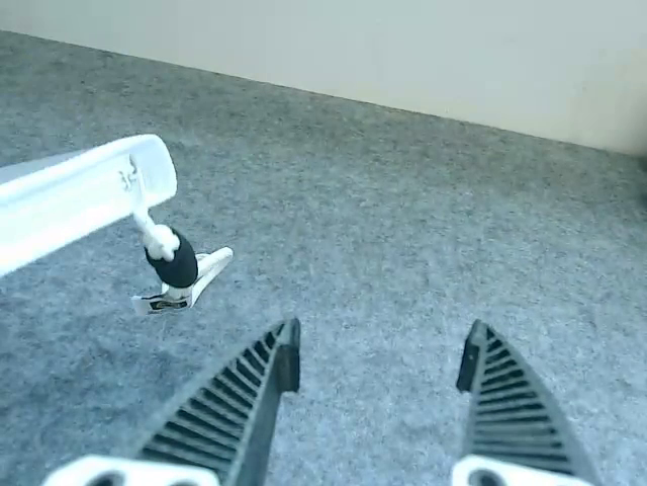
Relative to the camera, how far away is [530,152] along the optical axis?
17.92 inches

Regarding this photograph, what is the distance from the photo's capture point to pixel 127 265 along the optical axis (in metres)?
0.289

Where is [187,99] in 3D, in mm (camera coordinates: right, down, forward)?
(-137, -133, 425)

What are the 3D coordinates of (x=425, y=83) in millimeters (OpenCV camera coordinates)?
(90, -160, 457)

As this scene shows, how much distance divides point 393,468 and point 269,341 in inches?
5.81

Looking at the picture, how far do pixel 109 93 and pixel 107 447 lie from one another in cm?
31.7

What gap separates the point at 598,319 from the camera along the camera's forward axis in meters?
0.317

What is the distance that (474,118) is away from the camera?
0.475 m

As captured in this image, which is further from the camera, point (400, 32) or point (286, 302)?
point (400, 32)

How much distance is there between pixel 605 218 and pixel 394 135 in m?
0.199

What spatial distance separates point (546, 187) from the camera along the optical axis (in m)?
0.417

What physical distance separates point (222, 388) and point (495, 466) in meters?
0.057

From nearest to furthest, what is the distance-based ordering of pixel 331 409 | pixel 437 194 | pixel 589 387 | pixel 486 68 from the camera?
pixel 331 409 → pixel 589 387 → pixel 437 194 → pixel 486 68

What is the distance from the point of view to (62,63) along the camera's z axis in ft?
1.423

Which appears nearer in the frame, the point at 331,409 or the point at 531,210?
the point at 331,409

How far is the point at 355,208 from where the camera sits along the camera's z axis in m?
0.357

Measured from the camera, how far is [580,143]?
48.0cm

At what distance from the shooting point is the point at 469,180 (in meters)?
0.406

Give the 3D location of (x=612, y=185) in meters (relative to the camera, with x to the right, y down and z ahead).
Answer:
(0.265, -0.055, 0.438)

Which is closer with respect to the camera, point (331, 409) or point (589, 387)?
point (331, 409)

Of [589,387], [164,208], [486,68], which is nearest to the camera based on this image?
[589,387]

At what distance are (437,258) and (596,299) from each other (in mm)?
118

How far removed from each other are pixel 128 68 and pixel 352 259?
30.6 cm
